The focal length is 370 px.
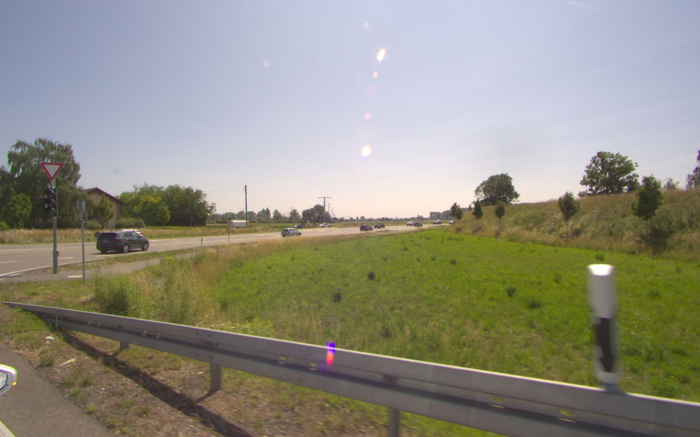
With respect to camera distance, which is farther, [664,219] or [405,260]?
[664,219]

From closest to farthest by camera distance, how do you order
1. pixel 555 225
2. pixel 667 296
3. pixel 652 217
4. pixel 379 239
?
1. pixel 667 296
2. pixel 652 217
3. pixel 555 225
4. pixel 379 239

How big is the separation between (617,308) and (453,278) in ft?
27.0

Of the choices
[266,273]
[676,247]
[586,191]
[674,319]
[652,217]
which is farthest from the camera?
[586,191]

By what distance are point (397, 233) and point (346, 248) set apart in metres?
36.0

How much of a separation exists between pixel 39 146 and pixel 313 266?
62.1 metres

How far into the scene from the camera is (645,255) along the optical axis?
1241 inches

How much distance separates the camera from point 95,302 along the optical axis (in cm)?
908

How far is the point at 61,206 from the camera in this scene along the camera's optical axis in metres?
62.2

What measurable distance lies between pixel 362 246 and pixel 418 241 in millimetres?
14176

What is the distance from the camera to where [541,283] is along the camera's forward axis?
1920 cm

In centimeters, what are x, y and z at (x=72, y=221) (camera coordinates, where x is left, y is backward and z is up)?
(4812, -6360, -57)

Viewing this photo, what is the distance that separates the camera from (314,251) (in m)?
39.1

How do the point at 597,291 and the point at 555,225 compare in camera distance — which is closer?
the point at 597,291

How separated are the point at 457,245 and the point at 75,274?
133ft

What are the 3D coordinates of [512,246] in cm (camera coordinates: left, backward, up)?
(-1991, -4583, -333)

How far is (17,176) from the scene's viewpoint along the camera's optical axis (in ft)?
191

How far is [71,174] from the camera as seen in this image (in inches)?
2518

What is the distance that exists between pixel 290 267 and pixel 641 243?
30844 millimetres

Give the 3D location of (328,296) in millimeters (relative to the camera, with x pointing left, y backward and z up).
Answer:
(969, -16574, -3370)

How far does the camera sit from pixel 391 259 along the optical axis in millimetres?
31390

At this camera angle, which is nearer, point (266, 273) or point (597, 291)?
point (597, 291)

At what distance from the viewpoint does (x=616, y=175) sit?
5846 cm
